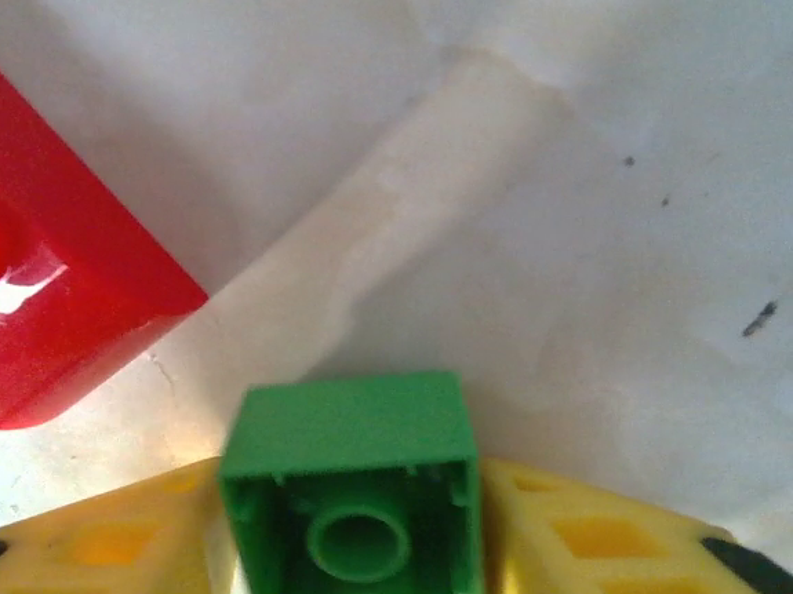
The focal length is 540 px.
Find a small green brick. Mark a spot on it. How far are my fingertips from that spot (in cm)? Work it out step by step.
Where the fingertips would meet: at (355, 483), depth ≈ 9.3 cm
Small green brick: at (352, 494), depth ≈ 7.0 cm
Forward = object depth - fingertip depth = 7.0 - 9.3 = -2.3 cm
Right of the fingertips ≈ -0.1 cm
Down from the fingertips ≈ -0.7 cm
Distance = sqrt(forward^2 + right^2 + down^2) = sqrt((-2.3)^2 + (-0.1)^2 + (-0.7)^2) = 2.4 cm
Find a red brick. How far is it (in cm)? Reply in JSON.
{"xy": [6, 287], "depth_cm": 6.1}
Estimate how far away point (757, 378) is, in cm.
8.4
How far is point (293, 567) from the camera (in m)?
0.081
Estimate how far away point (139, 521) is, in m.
0.070
